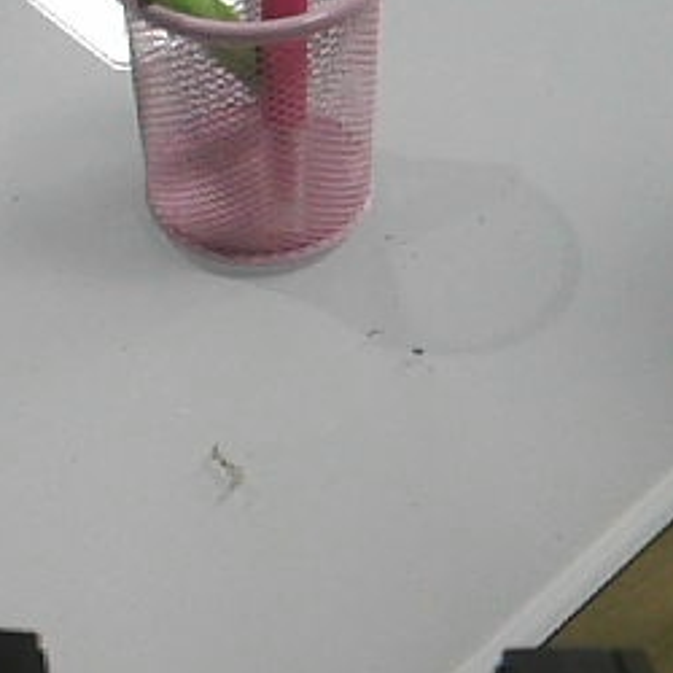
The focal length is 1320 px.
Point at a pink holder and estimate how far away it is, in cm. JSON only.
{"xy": [257, 109], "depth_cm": 39.9}
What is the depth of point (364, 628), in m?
0.365
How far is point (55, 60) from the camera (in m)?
0.518
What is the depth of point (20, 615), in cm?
37.1
